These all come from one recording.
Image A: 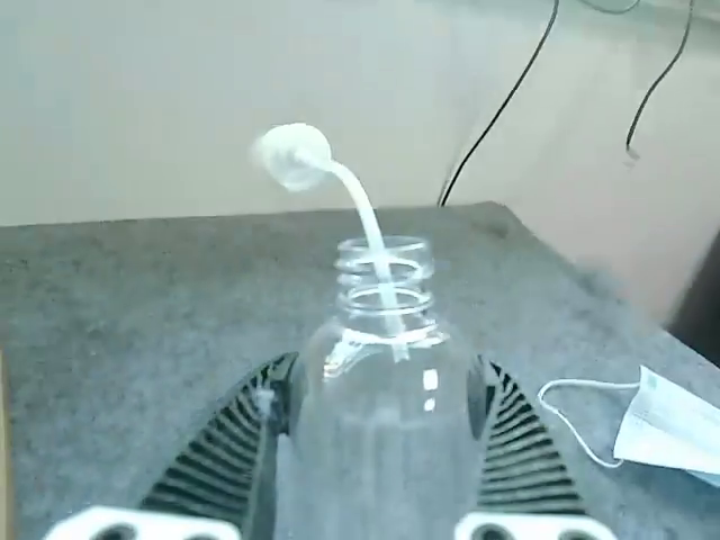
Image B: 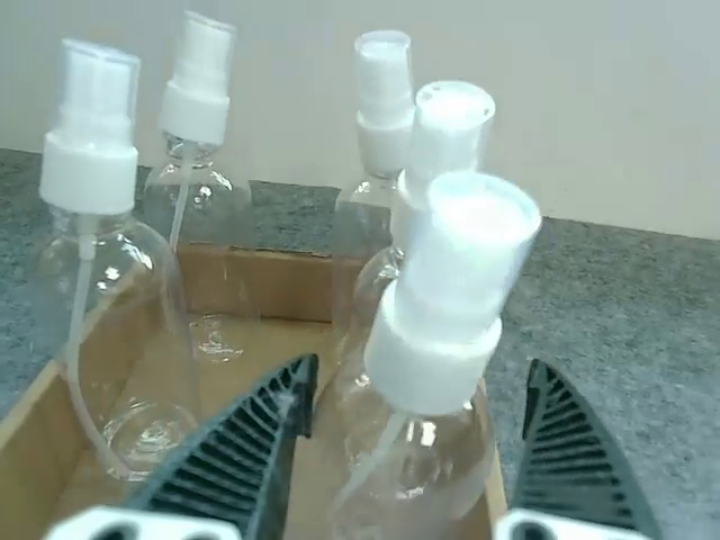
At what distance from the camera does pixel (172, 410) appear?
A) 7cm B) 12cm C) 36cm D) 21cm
D) 21cm
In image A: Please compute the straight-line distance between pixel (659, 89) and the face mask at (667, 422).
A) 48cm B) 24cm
A) 48cm
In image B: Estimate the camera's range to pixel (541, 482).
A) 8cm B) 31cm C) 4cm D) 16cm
A) 8cm
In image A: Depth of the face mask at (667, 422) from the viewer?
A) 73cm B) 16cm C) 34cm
C) 34cm
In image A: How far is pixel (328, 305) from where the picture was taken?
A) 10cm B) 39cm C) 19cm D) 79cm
B) 39cm
